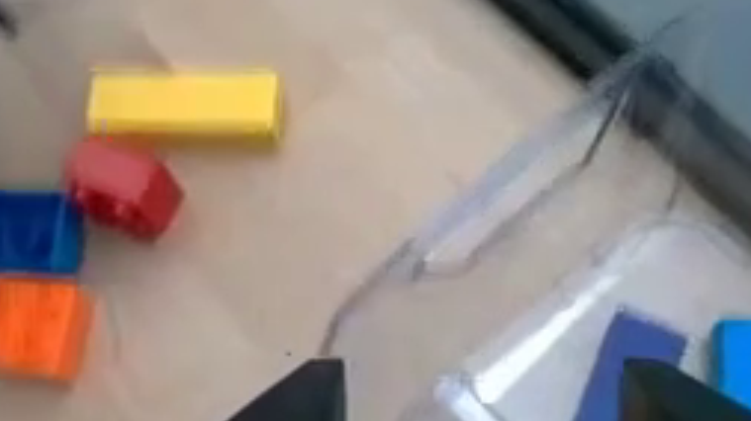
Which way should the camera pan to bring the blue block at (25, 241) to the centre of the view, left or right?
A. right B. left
B. left
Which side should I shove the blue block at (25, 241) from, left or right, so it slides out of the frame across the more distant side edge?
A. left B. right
A. left
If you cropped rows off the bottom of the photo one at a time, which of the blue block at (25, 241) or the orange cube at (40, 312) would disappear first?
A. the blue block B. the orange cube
B. the orange cube
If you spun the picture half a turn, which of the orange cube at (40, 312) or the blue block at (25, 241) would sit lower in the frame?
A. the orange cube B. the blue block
B. the blue block
